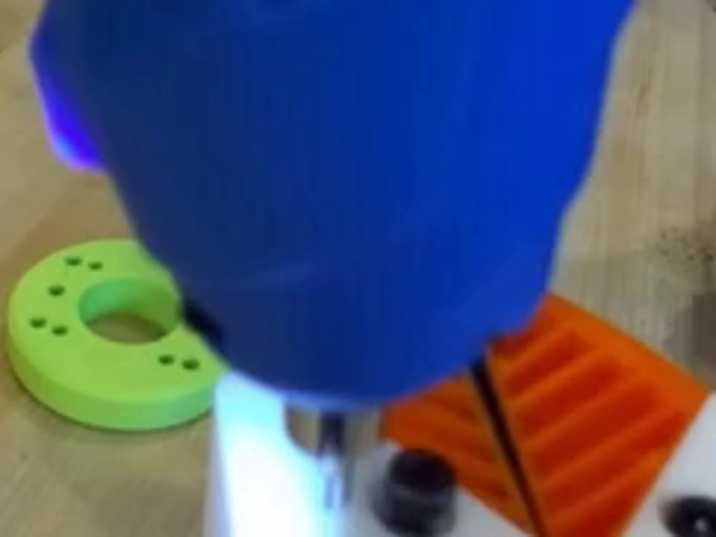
Identify whichever of the point at 679,160 and the point at 7,89 lies farther from the camera. Reply in plain English.
Answer:
The point at 679,160 is the farther one.
From this vantage point, how far off is the point at 673,216? Reply in plain English.
Answer:
About 539 millimeters.
Is the point at 655,222 more distant from the camera than 200 millimeters? Answer yes or no.
Answer:
Yes.
